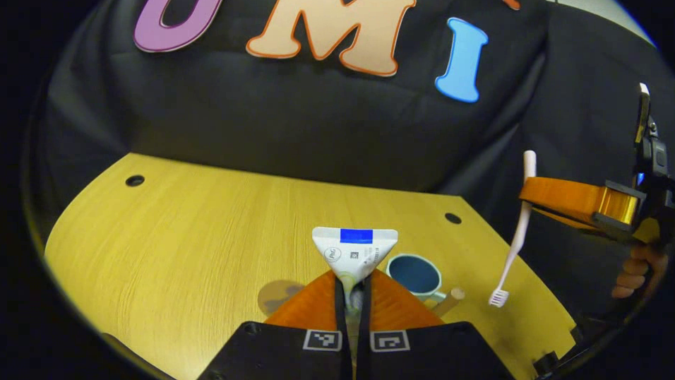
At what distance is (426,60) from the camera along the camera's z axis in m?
0.44

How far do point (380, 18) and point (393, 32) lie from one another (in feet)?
0.17

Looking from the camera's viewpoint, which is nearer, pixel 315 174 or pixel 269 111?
pixel 269 111

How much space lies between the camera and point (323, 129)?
0.51 metres

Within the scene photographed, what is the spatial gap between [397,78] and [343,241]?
48.3cm

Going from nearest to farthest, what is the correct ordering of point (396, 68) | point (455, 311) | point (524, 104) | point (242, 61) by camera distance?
point (455, 311) → point (242, 61) → point (396, 68) → point (524, 104)

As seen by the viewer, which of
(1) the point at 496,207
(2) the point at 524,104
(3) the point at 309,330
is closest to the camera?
(3) the point at 309,330

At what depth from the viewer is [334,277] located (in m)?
0.13

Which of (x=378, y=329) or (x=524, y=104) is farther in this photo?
(x=524, y=104)

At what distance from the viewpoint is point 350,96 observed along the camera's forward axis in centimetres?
46.7

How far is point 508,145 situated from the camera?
639mm

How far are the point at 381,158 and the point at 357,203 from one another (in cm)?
14.8

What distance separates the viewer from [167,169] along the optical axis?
46.0 cm

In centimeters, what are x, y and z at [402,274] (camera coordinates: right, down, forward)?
(8.9, 13.6, 28.8)

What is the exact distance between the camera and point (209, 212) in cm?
39.1

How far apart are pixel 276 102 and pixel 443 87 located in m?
0.41

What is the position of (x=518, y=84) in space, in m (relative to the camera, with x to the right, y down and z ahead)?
(0.599, -0.396, 0.492)

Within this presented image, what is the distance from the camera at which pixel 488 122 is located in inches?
22.09

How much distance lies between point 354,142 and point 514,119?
58.0 cm

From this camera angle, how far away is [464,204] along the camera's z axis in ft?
2.28

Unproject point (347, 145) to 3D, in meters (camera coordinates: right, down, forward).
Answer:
(0.024, -0.123, 0.543)

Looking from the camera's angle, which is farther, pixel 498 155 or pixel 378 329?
pixel 498 155

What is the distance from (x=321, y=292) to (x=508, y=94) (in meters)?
0.80
